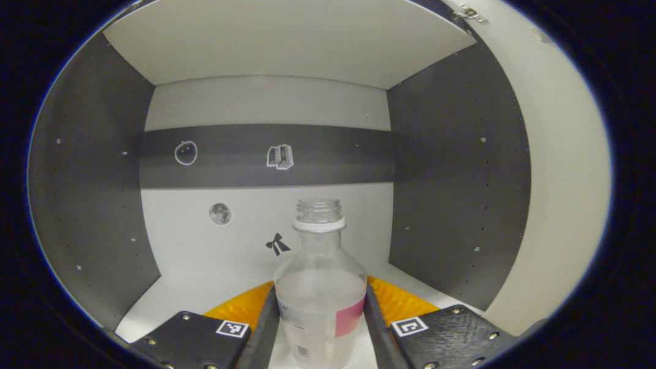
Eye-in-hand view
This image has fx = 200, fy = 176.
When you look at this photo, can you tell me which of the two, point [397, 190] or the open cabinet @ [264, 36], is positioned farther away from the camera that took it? Point [397, 190] is deeper.
